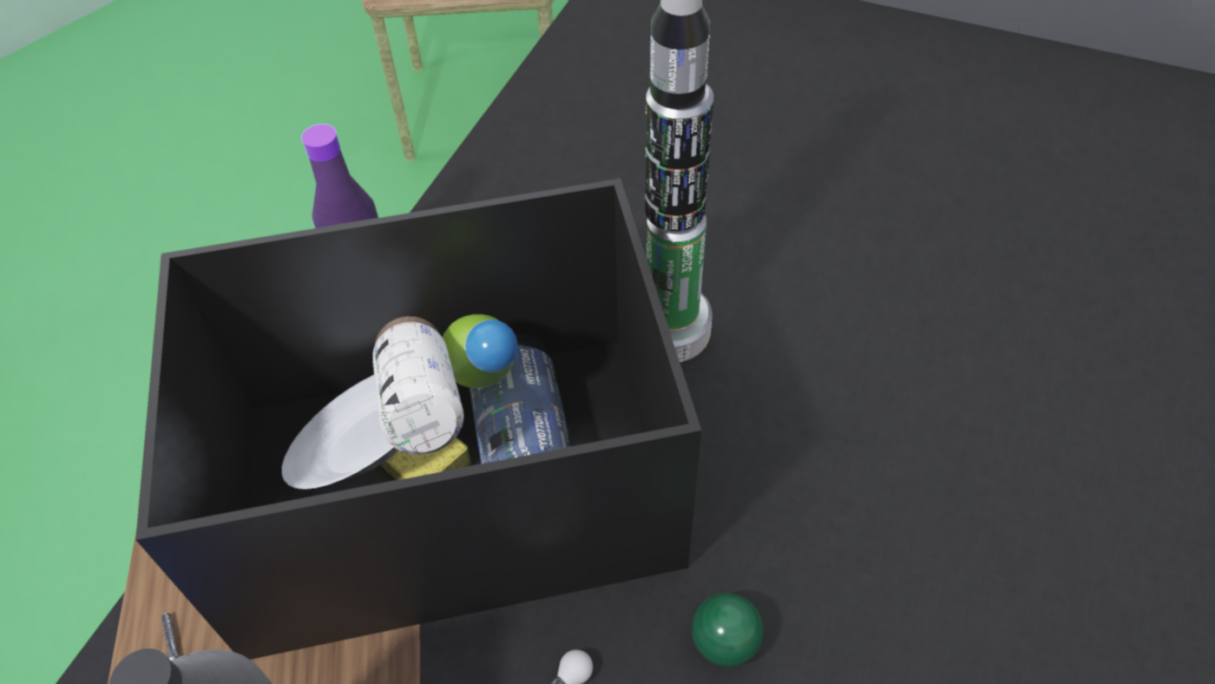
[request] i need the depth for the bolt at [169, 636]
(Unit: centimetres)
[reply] about 82.4 centimeters
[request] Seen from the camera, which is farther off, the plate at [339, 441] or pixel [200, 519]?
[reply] the plate at [339, 441]
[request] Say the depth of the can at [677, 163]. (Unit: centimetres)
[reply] about 80.6 centimeters
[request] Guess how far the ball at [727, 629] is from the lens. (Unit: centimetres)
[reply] about 77.0 centimeters
